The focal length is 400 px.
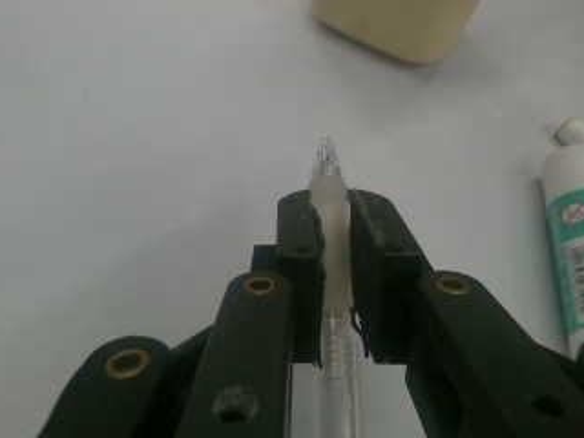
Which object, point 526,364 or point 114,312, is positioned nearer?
point 526,364

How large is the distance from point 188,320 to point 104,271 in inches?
1.28

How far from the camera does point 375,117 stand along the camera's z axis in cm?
19.1

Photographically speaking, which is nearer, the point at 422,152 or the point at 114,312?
the point at 114,312

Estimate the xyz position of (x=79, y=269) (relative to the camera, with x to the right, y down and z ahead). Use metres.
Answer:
(-0.069, 0.016, 0.128)

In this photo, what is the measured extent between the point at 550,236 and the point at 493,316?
13.0 cm

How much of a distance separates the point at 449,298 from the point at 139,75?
0.167 metres

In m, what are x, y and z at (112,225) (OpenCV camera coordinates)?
(-0.063, 0.002, 0.139)

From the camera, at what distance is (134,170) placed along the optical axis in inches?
6.00

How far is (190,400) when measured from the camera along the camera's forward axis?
5.0cm

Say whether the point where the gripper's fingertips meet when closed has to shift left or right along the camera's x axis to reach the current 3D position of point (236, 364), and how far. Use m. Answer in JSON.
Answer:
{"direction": "left", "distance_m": 0.017}

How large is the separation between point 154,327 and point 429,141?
0.477 ft

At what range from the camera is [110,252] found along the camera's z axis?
133 millimetres

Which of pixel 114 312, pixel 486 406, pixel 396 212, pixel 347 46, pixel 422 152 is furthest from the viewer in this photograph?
pixel 347 46

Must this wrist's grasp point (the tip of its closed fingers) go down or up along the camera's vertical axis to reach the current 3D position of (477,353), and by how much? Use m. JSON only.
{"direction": "down", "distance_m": 0.017}

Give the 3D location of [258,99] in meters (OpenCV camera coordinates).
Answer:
(-0.016, -0.056, 0.185)

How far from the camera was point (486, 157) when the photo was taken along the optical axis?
0.189 m

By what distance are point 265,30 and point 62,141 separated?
0.394 feet

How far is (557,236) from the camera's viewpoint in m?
0.156

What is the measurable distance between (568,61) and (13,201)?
309mm

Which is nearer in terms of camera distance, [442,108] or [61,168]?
[61,168]

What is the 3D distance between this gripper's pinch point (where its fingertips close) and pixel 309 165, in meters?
0.062

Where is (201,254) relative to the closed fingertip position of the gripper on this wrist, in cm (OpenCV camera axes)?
(-4.1, 1.0, 2.7)

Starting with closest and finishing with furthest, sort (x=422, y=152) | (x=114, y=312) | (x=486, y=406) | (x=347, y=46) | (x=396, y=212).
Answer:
1. (x=486, y=406)
2. (x=396, y=212)
3. (x=114, y=312)
4. (x=422, y=152)
5. (x=347, y=46)

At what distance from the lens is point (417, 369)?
7.7cm

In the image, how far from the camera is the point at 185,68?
18.7cm

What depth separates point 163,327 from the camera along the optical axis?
12.3cm
